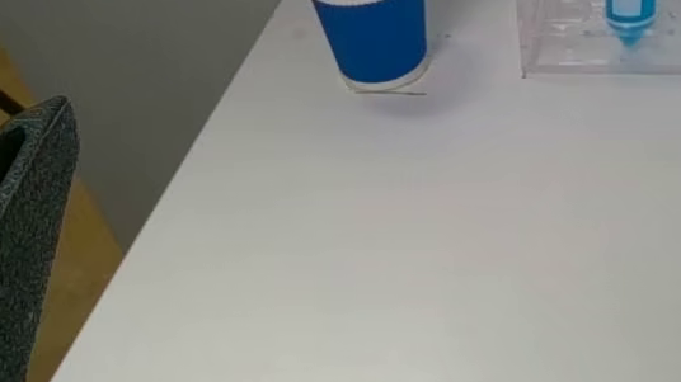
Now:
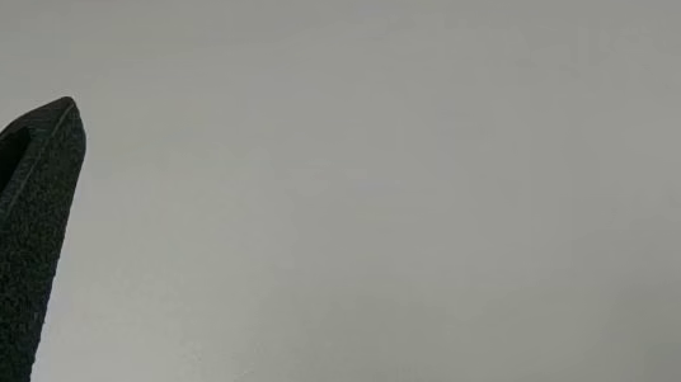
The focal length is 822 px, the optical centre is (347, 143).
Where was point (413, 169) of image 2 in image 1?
out of view
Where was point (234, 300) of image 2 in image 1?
out of view
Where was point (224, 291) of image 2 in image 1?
out of view
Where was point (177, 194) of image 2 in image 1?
out of view
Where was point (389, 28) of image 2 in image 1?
out of view
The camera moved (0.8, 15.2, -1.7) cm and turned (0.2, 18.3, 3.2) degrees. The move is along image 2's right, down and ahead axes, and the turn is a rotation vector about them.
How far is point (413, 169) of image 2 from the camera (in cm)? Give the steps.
Same point in image 1: out of view, so can't triangulate
Depth by eye ≈ 31.2 cm
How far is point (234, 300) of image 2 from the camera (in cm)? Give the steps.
Same point in image 1: out of view, so can't triangulate
Depth by eye ≈ 26.9 cm
